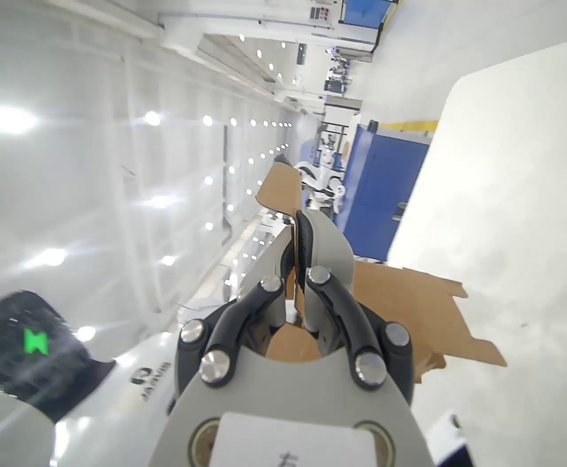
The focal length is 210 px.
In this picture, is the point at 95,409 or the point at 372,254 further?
the point at 372,254

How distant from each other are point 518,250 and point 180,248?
501.5 cm

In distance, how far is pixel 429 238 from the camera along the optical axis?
54.4 cm

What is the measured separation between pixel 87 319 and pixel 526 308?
4410 mm

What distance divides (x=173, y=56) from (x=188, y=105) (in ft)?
2.819

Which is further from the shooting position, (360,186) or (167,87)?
(167,87)

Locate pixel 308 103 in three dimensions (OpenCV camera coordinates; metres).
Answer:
(0.535, -3.784, 6.698)

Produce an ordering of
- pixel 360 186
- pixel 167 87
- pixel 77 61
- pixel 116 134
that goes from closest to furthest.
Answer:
1. pixel 360 186
2. pixel 77 61
3. pixel 116 134
4. pixel 167 87

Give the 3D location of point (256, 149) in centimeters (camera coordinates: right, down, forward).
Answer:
(-114.2, -243.7, 705.0)

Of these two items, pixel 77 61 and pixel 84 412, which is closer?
pixel 84 412

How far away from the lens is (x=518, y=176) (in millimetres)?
330

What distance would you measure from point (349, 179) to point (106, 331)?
427.7 cm

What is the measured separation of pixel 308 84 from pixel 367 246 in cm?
674.3

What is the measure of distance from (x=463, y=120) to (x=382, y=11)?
563.9 centimetres

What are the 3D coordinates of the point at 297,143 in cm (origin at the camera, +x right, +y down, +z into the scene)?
(21.1, -268.4, 723.3)

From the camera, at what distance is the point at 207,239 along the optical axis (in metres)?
5.315

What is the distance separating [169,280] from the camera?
4240mm

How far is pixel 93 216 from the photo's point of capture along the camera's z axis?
9.398ft

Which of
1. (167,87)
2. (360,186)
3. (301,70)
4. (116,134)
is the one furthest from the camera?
(301,70)

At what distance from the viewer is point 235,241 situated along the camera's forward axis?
6.432 meters

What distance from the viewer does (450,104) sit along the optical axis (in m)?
0.570

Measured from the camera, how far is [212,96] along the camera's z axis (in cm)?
490.9

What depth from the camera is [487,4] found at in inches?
56.08
